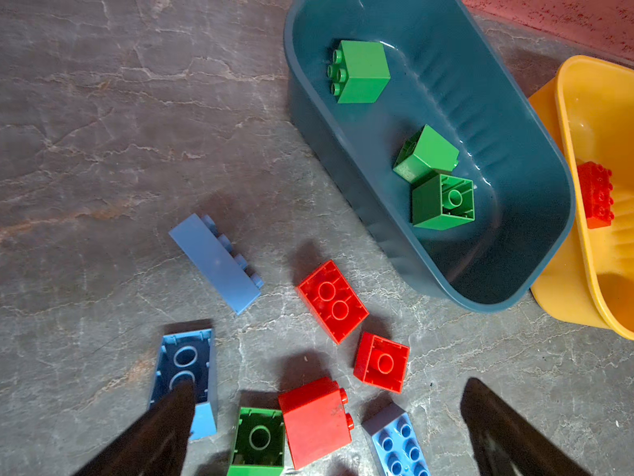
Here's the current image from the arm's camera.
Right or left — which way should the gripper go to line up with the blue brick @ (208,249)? Left
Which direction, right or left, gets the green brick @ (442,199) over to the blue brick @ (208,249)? Left
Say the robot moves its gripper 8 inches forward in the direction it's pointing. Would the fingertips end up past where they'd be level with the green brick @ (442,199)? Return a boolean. True
